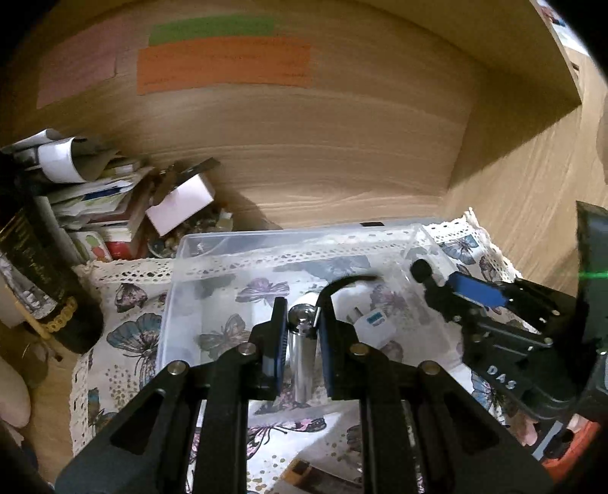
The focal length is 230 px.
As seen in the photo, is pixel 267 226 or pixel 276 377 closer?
pixel 276 377

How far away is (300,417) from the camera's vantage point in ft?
0.495

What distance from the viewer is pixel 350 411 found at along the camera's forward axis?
0.157 meters

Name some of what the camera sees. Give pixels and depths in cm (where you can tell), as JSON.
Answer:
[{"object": "dark wine bottle", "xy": [45, 277]}, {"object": "wooden back wall", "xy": [323, 151], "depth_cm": 30.2}, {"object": "white charger plug", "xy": [370, 323], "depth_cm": 18.4}, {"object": "clear plastic bin", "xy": [178, 266]}, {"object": "shiny metal cylinder", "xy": [301, 353], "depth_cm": 10.9}]

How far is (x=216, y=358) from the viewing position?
18.2 cm

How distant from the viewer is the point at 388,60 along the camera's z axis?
0.746 feet

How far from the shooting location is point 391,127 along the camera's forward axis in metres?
0.300

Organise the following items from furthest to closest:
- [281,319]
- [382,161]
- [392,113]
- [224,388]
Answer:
[382,161]
[392,113]
[281,319]
[224,388]

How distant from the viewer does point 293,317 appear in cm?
11.0

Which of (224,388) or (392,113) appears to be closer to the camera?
(224,388)

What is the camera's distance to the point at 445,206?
419 millimetres

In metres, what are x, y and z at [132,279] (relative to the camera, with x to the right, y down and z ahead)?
(-0.185, 0.036, 0.199)

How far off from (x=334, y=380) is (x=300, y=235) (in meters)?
0.169

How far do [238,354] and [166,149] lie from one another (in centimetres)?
26.7

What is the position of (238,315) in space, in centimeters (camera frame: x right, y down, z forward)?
(-6.6, 7.0, 22.2)

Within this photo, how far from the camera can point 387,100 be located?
0.884ft

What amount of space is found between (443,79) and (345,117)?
7.60 inches

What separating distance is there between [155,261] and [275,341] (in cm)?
18.8
